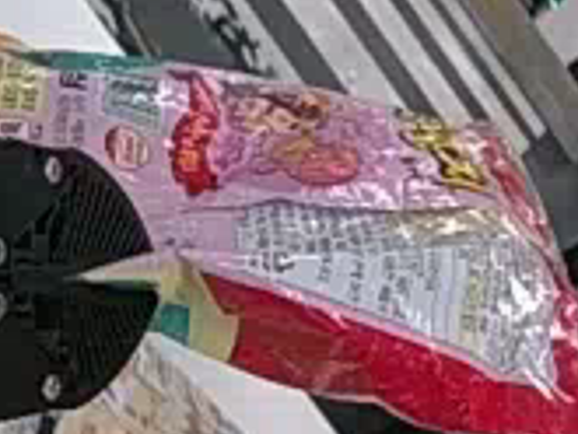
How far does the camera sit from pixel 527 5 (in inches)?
320.49

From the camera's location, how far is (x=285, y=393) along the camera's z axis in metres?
0.56

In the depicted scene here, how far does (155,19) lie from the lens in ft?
7.51

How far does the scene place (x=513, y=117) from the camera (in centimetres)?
500.7

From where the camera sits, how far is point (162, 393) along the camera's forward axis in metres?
0.39

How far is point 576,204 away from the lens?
5124 mm

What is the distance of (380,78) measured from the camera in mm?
3308

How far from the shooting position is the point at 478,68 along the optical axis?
4888mm

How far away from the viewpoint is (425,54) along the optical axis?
13.292 ft
